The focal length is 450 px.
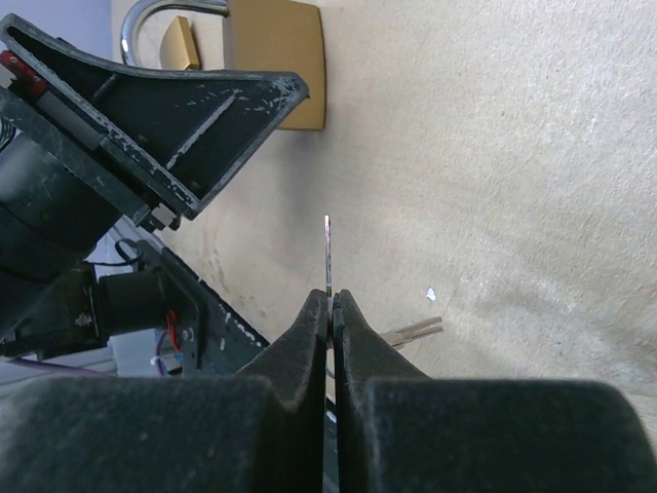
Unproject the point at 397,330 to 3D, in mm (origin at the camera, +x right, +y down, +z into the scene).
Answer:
(34, 41, 219)

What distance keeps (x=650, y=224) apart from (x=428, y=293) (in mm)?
92

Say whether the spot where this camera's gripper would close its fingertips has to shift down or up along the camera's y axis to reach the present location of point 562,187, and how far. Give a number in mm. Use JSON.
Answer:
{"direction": "up", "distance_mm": 38}

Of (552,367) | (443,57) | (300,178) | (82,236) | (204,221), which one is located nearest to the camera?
(552,367)

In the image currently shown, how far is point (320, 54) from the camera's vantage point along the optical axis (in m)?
0.239

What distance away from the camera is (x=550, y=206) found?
0.154 metres

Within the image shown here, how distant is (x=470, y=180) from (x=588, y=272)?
0.056 metres

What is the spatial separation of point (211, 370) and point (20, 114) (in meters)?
0.287

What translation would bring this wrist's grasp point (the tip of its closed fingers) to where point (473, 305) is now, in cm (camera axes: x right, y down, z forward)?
(5.9, 0.7, 3.4)

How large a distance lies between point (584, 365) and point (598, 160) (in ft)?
0.225

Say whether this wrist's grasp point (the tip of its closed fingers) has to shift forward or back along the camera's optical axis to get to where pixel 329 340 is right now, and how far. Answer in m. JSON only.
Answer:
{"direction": "back", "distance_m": 0.042}

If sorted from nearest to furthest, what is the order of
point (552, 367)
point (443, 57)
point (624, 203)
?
point (624, 203), point (552, 367), point (443, 57)

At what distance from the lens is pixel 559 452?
3.1 centimetres

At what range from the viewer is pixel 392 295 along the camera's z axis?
0.723 ft

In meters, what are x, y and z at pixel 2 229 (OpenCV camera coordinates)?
(-0.142, -0.007, 0.194)

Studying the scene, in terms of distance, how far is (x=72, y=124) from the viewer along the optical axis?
182mm

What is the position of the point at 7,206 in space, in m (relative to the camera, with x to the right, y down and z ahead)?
(-0.138, -0.017, 0.192)

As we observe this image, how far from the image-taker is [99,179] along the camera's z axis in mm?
185

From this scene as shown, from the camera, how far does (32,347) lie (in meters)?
0.370

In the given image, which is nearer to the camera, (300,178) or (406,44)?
(406,44)

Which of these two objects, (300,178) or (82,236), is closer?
(82,236)

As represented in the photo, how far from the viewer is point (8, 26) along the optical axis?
0.547 feet

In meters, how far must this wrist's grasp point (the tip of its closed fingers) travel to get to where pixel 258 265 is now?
0.188

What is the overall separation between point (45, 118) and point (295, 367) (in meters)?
0.158

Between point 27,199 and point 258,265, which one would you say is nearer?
point 27,199

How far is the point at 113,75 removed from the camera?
185mm

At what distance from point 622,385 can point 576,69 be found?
0.103m
